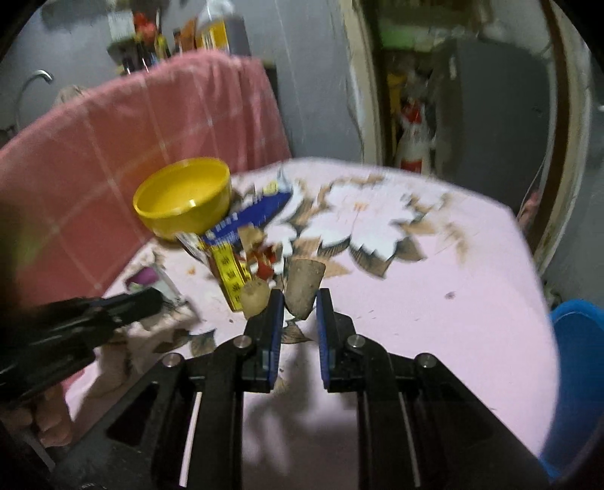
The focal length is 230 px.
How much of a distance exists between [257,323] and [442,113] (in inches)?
52.73

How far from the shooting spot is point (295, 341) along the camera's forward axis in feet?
0.49

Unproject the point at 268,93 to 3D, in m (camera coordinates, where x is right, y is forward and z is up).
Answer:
(-0.069, 0.482, 0.357)

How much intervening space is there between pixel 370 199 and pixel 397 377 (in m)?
0.19

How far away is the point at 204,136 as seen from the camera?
1.173ft

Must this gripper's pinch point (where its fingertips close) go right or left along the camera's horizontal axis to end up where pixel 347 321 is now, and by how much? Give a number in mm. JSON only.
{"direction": "right", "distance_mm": 20}

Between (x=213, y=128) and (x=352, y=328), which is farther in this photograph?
(x=213, y=128)

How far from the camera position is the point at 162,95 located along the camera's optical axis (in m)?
0.26

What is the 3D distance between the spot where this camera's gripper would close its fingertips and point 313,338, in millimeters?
39

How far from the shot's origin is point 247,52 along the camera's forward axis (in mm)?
418

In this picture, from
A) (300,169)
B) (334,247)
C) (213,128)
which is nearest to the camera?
(334,247)

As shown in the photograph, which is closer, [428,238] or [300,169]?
[428,238]

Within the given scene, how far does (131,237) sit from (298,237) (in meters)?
0.25

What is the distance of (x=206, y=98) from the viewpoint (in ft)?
1.10

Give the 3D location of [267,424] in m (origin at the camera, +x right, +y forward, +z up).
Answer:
(-0.018, 0.103, -0.108)

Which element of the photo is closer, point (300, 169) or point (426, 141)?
point (300, 169)

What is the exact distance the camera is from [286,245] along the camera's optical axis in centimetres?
22.9

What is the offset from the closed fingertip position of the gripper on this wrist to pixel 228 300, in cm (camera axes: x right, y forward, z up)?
(-5.7, 5.0, -1.3)

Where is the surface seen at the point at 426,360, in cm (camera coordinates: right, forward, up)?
(4.4, 6.2, -4.1)

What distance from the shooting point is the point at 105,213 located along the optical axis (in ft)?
0.75

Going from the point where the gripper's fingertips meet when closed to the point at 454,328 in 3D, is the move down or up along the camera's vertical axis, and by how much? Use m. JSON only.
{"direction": "down", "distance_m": 0.020}

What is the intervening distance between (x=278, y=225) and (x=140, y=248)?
223 millimetres

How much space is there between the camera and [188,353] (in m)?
0.14

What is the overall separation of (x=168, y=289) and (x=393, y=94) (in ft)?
4.99

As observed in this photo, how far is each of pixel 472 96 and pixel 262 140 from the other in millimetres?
826

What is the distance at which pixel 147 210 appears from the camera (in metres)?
0.28

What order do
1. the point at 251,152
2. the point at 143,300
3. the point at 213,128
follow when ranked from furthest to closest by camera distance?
the point at 251,152 → the point at 213,128 → the point at 143,300
